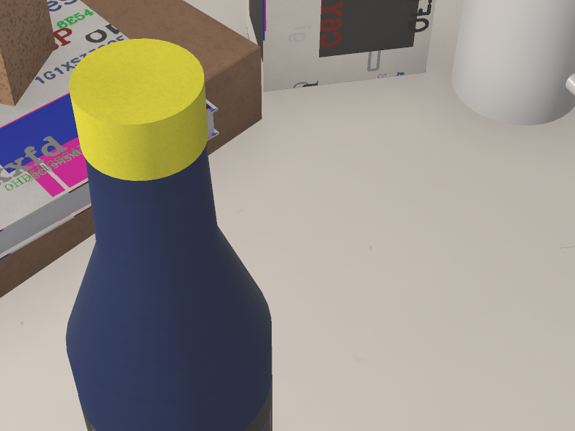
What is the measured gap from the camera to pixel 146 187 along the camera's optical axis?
223mm

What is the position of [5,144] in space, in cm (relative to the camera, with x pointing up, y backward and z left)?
(3.2, -44.0, 12.7)

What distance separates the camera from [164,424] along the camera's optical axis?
0.884ft

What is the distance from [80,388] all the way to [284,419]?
0.527 feet

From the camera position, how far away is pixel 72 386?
17.10 inches

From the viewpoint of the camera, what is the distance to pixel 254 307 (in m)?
0.276

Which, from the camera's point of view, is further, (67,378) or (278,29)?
(278,29)

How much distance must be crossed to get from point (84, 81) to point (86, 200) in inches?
8.76

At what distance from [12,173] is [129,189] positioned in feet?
0.723

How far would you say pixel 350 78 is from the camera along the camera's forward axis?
57.7cm

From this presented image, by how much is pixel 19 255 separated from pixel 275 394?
0.453ft

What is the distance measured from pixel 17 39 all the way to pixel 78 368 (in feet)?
0.727

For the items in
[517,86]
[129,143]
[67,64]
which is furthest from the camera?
[517,86]

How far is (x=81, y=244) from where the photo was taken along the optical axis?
491 mm

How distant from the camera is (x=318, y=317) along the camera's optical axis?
46.1cm

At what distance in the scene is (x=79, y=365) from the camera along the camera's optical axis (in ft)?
0.895

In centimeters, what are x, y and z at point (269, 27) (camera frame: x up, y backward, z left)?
(10.3, -53.9, 1.0)

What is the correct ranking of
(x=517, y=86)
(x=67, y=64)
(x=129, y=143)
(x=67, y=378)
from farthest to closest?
(x=517, y=86)
(x=67, y=64)
(x=67, y=378)
(x=129, y=143)

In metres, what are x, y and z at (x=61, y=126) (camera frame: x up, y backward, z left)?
(0.041, -0.449, 0.104)

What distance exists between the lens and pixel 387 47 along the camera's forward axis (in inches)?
22.26

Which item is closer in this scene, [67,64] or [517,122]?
[67,64]
